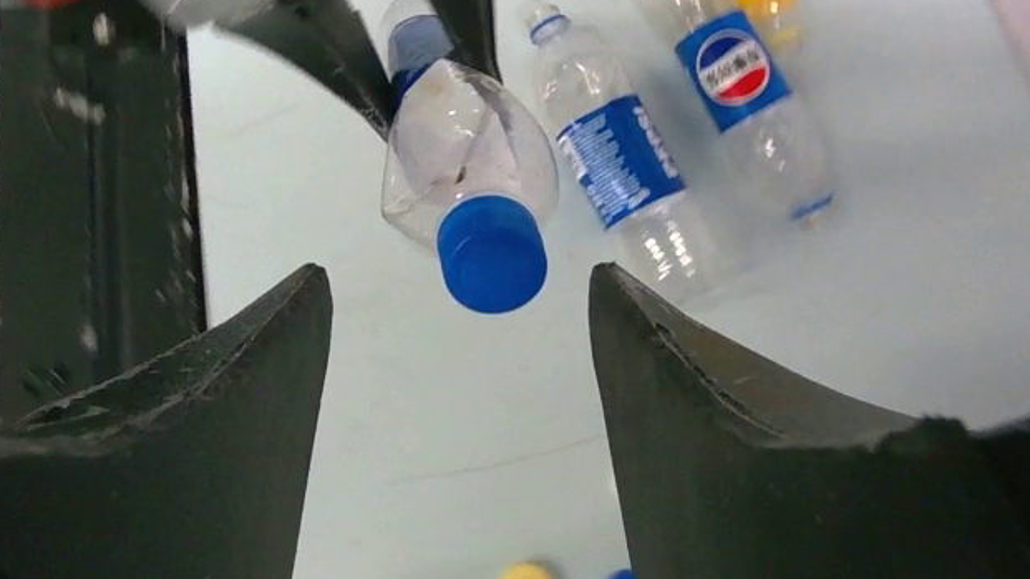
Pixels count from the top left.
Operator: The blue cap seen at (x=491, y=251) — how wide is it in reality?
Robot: ~2.8cm
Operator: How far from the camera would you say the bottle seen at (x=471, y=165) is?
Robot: ~22.6cm
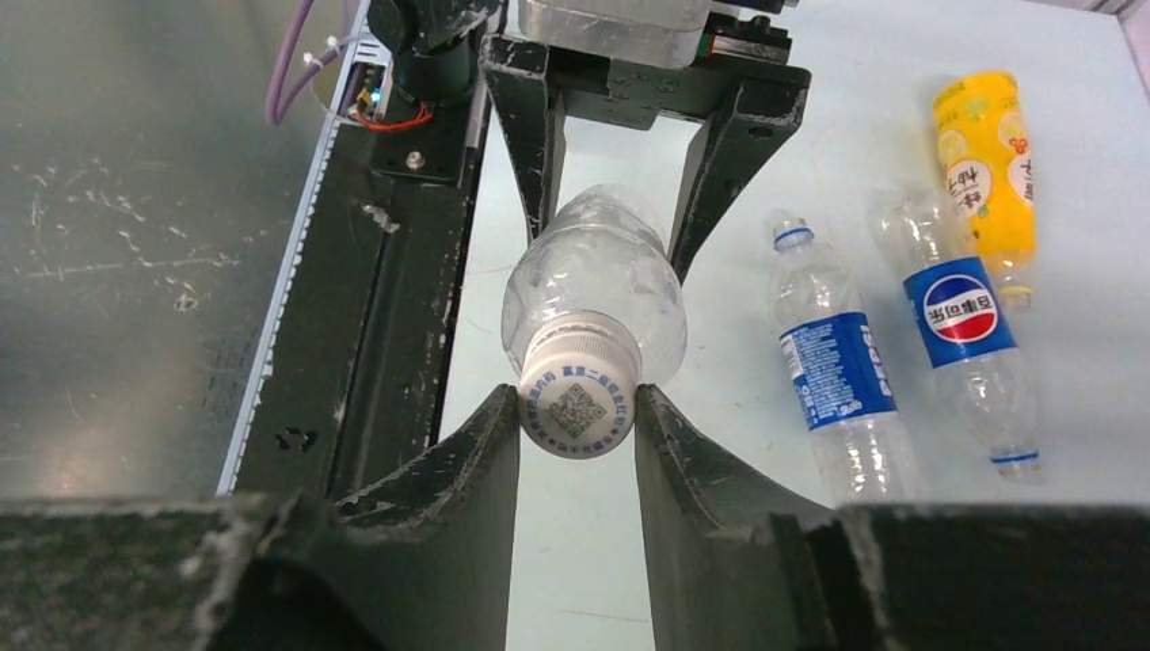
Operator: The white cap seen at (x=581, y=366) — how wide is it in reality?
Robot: ~2.7cm
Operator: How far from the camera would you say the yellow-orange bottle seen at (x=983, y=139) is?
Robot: ~49.7cm
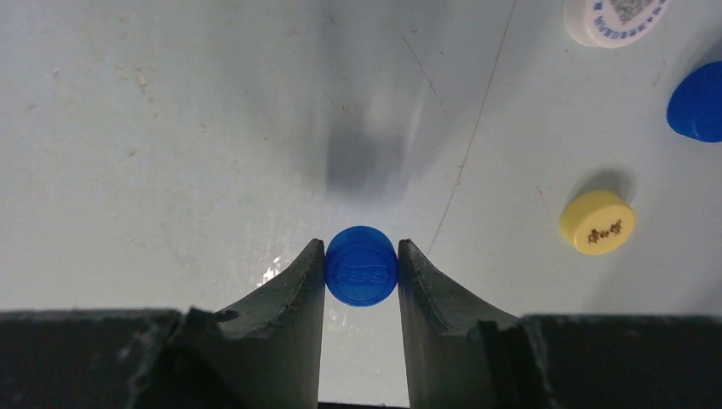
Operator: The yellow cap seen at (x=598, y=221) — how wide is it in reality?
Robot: ~2.9cm
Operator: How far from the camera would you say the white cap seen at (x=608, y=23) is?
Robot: ~12.1cm
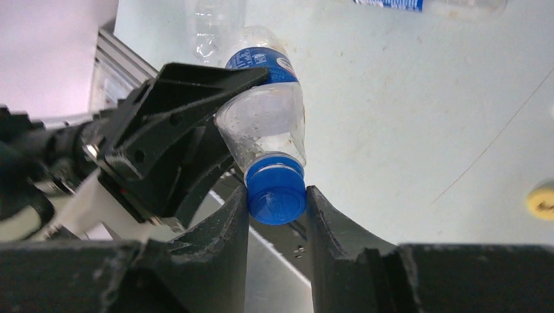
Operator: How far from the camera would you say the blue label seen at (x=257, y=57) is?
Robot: ~22.9cm
